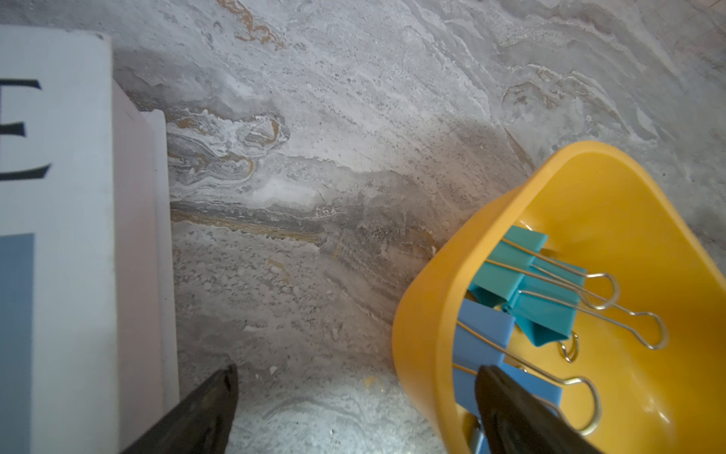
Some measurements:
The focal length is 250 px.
Guess how far the spot at pixel (205, 227) is from the lens. Answer in millimeters. No need to be exact. Reply in plain English. About 125 millimetres from the camera.
If I drew a straight line from the spot at pixel (560, 303) to the spot at pixel (324, 155), how long would it be (millimeters)? No need to be exact. Reply in plain English. Straight line: 151 millimetres.
At what distance from the camera does the spot at pixel (560, 303) appear (millimeters)? No need to be exact. Reply in plain English. The camera is 138 millimetres from the spot at pixel (560, 303).
depth of the spot at pixel (225, 41)
Answer in millimeters. No need to be exact. Reply in plain English. I'd say 144 millimetres.
What's the camera depth reading for the spot at pixel (201, 150) (millimeters)? No need to be exact. Reply in plain English. Somewhere near 130 millimetres.
